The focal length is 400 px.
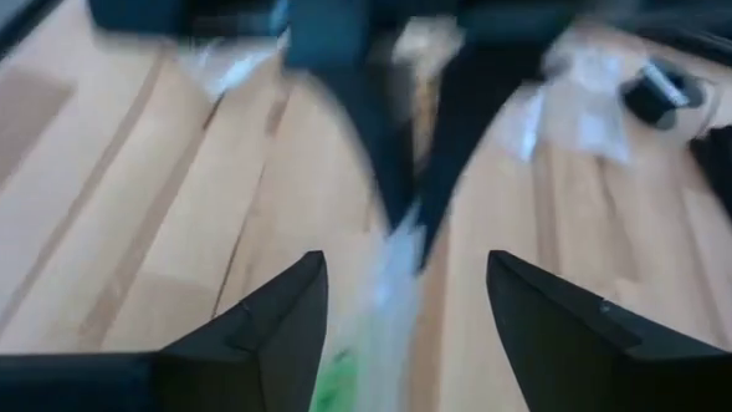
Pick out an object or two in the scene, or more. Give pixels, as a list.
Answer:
- bag (383, 293)

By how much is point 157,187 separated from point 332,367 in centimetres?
14.4

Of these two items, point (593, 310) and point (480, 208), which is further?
point (480, 208)

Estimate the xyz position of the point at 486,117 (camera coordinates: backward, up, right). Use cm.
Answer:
(-10.8, 2.4, 3.3)

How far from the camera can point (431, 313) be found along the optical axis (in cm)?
23.8

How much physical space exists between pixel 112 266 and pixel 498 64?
0.211m

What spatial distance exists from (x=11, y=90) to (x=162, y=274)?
6.12 inches

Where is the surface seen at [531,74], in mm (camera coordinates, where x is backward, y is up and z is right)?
(-99, 33, 41)

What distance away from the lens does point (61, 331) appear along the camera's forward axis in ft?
0.631

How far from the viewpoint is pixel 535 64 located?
0.097 m

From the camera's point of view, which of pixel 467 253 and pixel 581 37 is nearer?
pixel 467 253

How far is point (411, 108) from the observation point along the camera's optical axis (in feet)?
0.395

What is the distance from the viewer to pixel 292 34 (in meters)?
0.111

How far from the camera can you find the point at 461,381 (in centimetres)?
22.3

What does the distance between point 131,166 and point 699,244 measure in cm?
41.7

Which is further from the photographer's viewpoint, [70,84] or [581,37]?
[581,37]

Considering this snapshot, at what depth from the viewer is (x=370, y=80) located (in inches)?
4.45

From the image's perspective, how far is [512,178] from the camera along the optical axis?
30.4 centimetres
